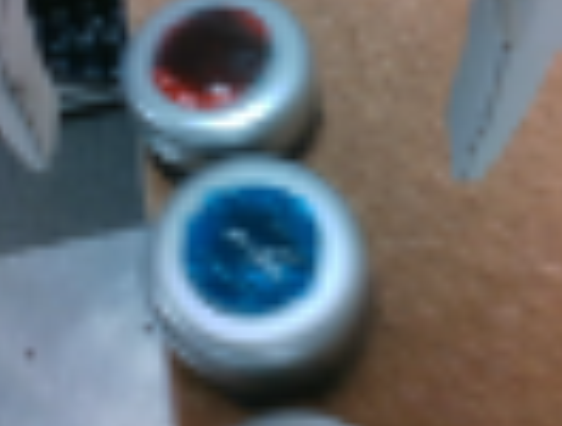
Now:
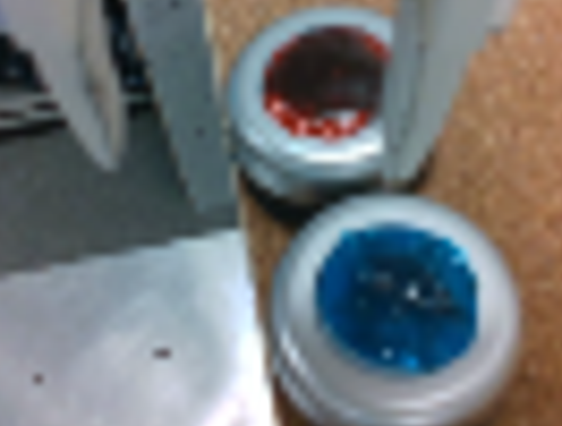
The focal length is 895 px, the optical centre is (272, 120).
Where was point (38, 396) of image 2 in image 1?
[32, 366]
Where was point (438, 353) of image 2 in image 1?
[281, 294]
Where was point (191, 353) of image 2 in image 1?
hidden
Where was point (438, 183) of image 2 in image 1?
[324, 148]
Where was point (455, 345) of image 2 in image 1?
[294, 285]
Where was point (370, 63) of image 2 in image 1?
[251, 41]
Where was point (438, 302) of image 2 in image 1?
[283, 250]
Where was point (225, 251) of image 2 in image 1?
hidden
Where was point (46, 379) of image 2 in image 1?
[40, 350]
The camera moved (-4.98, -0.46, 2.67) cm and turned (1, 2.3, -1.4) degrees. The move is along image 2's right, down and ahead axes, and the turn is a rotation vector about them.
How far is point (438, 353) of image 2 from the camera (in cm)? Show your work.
In image 1: (281, 294)
Lens distortion: small
Without the rotation = (281, 294) rotated by (-1, -2.3, 1.4) degrees = (241, 310)
Parallax in x = 241 - 438 = -197 px
Pixels from centre = 241 - 272 = -31 px
Depth = (focal length * move right - pixels from centre * move ahead) / parallax = (895 * (-4.98) - (-31) * 2.67) / (-197) = (-4457.1 - (-82.77)) / (-197) = -4374.33 / (-197) = 22.2 cm
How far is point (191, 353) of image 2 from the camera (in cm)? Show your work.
In image 1: hidden, so can't triangulate
Depth by eye ~ 71.8 cm
